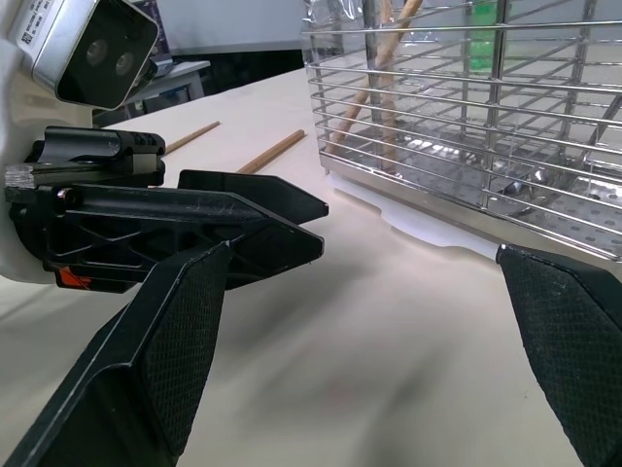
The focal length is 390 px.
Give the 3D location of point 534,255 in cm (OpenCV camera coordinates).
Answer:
(5.1, 0.5, 8.6)

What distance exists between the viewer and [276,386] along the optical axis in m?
0.15

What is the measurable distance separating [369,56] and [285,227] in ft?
0.51

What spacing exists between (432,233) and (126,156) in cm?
16.1

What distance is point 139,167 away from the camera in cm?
14.7

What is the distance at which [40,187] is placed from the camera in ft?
0.34

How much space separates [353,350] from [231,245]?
0.08m

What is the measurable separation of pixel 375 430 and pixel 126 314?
98 mm

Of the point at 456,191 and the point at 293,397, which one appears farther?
the point at 456,191

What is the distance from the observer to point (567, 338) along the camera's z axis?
7.3cm

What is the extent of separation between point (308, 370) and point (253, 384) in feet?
0.07

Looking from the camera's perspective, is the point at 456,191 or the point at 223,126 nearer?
the point at 456,191

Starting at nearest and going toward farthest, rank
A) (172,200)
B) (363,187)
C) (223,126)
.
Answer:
(172,200) → (363,187) → (223,126)

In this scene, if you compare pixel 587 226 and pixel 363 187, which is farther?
pixel 363 187

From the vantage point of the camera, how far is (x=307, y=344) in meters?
0.17

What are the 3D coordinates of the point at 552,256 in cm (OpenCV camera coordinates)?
(5.4, 0.5, 8.5)

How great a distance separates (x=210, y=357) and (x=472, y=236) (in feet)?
0.55

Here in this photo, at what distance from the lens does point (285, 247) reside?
11.6cm

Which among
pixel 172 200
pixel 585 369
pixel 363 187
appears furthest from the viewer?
pixel 363 187

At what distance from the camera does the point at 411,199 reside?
0.24 m

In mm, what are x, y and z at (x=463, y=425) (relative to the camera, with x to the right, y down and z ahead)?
(50, 62, 123)

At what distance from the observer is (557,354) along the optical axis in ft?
0.25

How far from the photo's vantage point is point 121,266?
0.11 m
